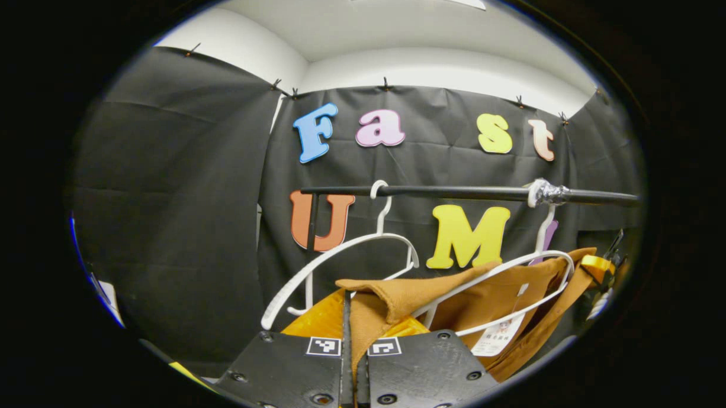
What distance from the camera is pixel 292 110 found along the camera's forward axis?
0.862 meters

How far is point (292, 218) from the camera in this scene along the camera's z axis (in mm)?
796

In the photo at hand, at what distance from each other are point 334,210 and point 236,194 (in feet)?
1.427

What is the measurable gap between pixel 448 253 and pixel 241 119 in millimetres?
1083

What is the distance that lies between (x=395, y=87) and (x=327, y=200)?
2.304ft

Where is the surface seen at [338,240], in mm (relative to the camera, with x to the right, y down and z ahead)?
(-93, 159, 709)

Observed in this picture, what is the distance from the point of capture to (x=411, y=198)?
2.203 ft

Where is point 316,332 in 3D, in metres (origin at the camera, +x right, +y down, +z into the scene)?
(-0.023, 0.073, 0.073)

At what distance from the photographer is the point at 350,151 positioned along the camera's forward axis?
761 mm

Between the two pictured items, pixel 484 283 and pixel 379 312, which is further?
pixel 484 283

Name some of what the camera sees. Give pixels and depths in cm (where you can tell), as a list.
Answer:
- white hanger [518,314]
- black rod [464,193]: 19.4 cm
- brown garment [393,301]: 9.6 cm

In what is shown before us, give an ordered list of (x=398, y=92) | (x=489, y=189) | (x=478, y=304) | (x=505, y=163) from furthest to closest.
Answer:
(x=398, y=92) > (x=505, y=163) > (x=489, y=189) > (x=478, y=304)

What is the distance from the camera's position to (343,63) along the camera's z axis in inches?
54.17

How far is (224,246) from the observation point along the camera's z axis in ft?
2.021

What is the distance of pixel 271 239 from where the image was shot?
82.2cm

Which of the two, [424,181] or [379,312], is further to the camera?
[424,181]

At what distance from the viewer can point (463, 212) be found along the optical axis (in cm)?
61.9

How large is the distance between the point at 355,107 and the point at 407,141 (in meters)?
0.323
